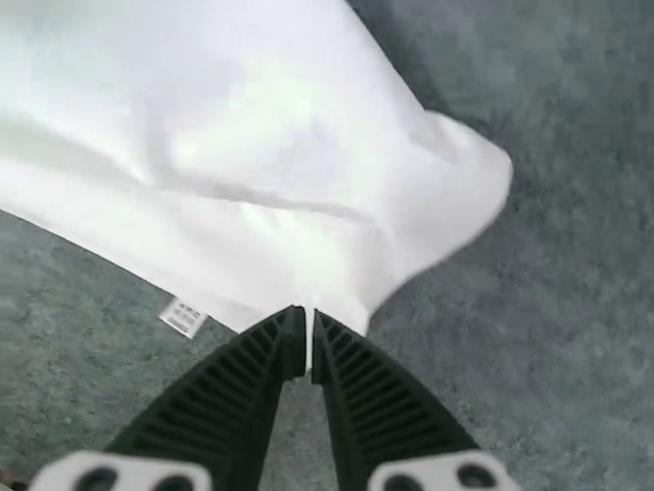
**How far does the camera sit from pixel (77, 188), in mm?**
176

**Which has the larger depth value, pixel (228, 311) or the white shirt @ (234, 153)?**
pixel (228, 311)

**what's the real distance pixel (329, 104) to the white shirt @ (234, 153)
(in mm)**
39

**Distance of pixel (428, 57) from the lens, in mm?**
168

**what is distance of pixel (84, 197) to the camera
(in mm)**
178

**Based on this photo, what's the distance between pixel (228, 311) and pixel (428, 57), in mm?**
128

